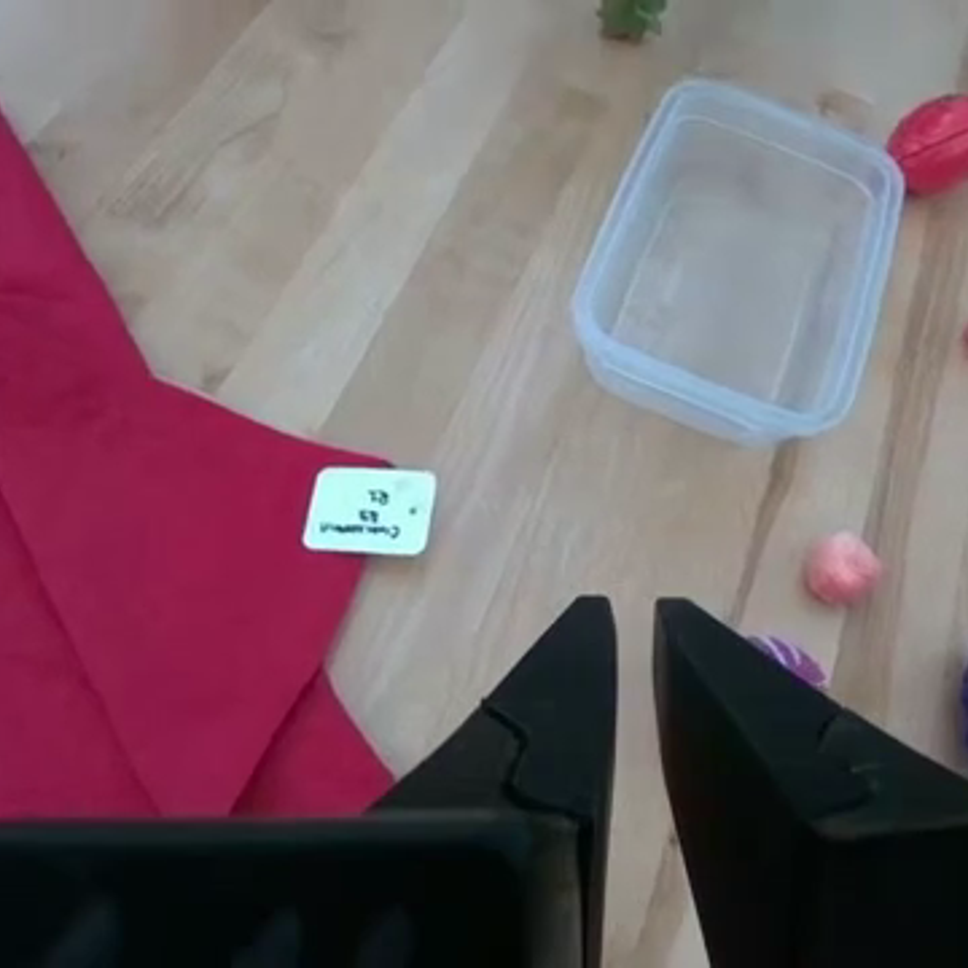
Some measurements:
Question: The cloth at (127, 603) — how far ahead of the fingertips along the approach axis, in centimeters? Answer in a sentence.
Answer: The along-axis distance from the fingertips to the cloth at (127, 603) works out to 18.4 cm.

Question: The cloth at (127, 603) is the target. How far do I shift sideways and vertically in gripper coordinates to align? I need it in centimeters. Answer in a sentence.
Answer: To line the gripper up with the cloth at (127, 603) in its own frame, it should move 16.8 cm to the left and 9.0 cm down.

